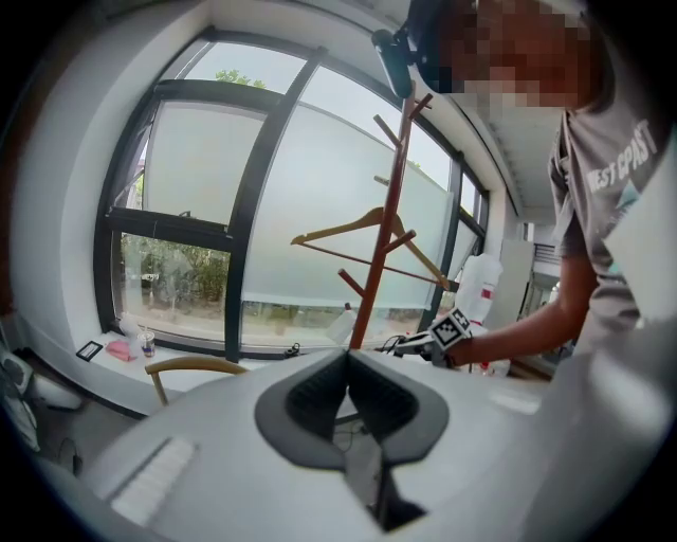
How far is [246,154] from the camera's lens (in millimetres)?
674

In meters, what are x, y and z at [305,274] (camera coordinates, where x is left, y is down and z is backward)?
(0.220, 0.023, -0.952)

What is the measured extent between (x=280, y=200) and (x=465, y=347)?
39.48 inches

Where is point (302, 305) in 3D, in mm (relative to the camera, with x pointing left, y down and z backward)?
(248, 217, -974)

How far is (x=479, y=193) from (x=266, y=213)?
2720mm

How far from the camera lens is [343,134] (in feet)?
2.860

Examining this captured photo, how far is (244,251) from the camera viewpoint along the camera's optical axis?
700mm

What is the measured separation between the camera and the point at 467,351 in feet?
1.007

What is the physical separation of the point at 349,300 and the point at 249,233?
0.763 metres

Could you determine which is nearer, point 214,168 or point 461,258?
point 214,168

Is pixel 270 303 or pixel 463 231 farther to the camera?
pixel 463 231

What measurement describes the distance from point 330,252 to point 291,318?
733 mm

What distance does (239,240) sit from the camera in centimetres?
68.3

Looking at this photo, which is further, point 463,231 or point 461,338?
point 463,231

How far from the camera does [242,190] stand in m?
0.649

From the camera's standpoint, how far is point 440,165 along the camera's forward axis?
133.3cm

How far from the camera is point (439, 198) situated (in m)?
1.339
